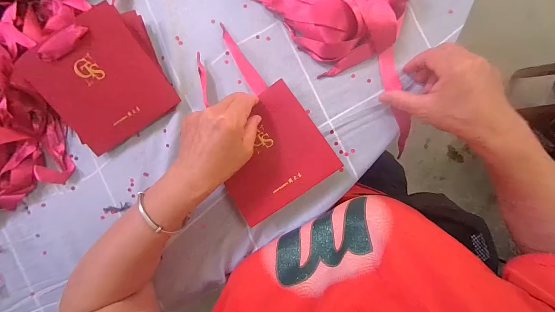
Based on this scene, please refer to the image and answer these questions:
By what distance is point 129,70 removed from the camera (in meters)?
0.31

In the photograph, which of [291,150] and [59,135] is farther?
[59,135]

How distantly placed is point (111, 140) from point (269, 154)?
21.9cm

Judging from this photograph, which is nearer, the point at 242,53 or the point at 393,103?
the point at 393,103

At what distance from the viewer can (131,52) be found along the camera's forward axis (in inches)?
11.98

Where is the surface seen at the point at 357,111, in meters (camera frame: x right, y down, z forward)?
(0.109, -0.061, 0.334)

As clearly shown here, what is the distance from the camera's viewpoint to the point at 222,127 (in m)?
0.24

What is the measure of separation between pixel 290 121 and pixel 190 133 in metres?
0.12

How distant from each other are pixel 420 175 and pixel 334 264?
1.20 metres

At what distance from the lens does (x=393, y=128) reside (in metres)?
0.33

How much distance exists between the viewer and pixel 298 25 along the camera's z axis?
1.058 feet

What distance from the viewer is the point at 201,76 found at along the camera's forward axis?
33.4 centimetres

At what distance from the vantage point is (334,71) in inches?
13.10

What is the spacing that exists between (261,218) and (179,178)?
11.1cm

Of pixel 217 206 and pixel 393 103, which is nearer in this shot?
pixel 393 103

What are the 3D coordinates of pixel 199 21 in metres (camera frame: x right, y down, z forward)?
(-0.109, -0.188, 0.344)

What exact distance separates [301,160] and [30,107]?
0.37 m

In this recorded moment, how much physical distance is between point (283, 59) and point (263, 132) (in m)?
0.11

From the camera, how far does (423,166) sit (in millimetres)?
1235

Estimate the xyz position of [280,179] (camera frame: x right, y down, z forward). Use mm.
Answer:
(4, 30, 310)

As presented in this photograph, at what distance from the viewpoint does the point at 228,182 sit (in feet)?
1.03
